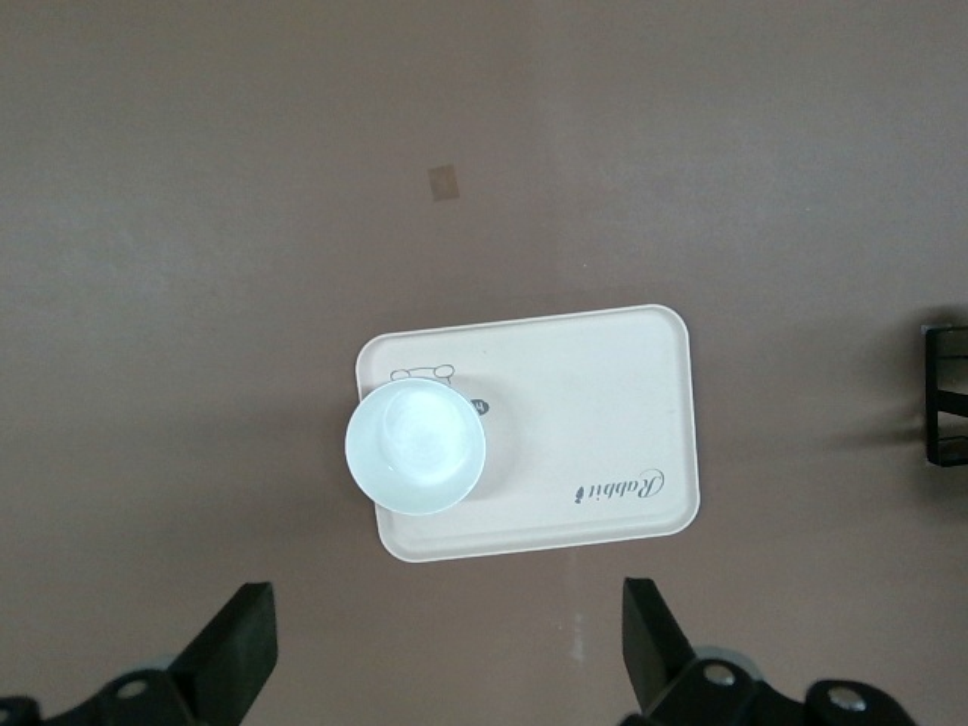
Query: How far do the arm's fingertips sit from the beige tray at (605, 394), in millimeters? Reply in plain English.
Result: The straight-line distance between the gripper tips and the beige tray at (605, 394) is 401 mm.
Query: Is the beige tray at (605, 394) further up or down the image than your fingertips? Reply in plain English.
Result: The beige tray at (605, 394) is further up in the image.
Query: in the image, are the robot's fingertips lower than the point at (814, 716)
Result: No.
